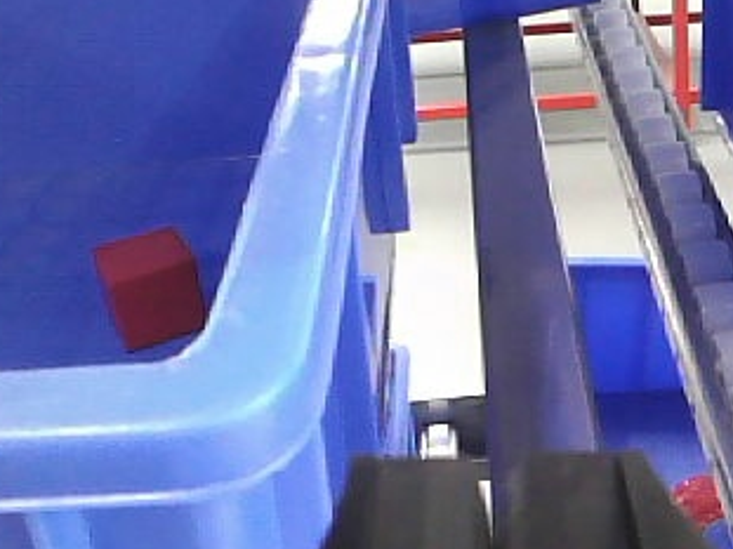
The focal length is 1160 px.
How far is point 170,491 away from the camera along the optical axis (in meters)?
0.178

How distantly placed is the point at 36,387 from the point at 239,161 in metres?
0.474

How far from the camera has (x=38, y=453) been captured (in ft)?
0.577

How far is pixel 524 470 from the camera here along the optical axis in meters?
0.107

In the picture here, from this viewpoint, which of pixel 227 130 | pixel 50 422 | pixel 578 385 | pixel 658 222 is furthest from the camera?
pixel 227 130

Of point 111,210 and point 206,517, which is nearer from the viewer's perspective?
point 206,517

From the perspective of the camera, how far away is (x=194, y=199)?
0.614 m

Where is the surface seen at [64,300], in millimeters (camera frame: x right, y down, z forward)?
(-135, 11, 549)

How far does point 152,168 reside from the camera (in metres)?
0.658

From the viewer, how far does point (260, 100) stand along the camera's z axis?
2.097 ft

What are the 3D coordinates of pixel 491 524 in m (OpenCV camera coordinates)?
(0.011, 0.022, 0.101)

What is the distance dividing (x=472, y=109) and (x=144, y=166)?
0.184 m

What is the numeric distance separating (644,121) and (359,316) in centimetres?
44.2

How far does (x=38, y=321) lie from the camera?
53.7 cm

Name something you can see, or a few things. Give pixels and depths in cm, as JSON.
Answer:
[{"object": "small red cube", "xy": [149, 286], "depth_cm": 49.9}, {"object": "dark rail", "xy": [526, 258], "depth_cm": 49.2}, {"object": "white roller track", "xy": [729, 375], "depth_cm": 45.2}, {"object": "blue bin", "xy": [281, 375], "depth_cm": 18.1}]

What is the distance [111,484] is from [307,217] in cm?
6.9

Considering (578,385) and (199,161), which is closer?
(578,385)

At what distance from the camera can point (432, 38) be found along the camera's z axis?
2.452 ft
